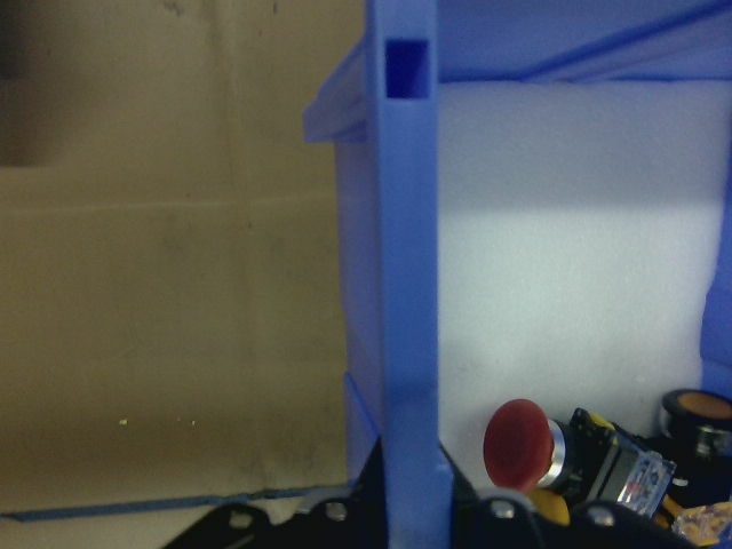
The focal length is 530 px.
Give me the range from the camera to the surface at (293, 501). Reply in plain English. Around 375 mm.
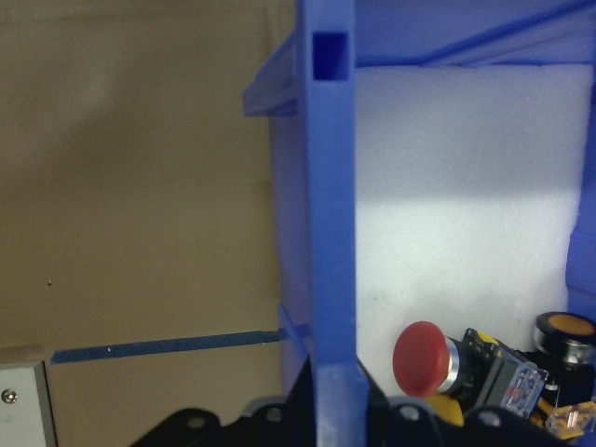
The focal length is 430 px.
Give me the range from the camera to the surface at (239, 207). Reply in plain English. Around 321 mm.
